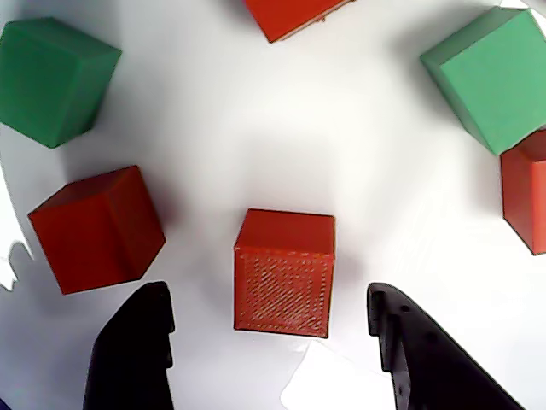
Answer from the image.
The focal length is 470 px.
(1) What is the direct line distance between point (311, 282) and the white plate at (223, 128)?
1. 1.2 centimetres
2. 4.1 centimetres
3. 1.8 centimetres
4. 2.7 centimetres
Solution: 2
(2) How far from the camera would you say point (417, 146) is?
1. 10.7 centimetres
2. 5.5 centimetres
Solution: 1
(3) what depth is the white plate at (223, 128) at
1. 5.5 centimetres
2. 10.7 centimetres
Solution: 2
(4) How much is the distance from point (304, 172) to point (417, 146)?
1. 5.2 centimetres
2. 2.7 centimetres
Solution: 2
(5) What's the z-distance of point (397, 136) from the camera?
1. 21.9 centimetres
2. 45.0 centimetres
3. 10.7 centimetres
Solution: 3
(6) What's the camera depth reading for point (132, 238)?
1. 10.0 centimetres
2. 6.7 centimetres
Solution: 1
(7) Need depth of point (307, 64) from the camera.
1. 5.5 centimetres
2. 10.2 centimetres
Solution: 2
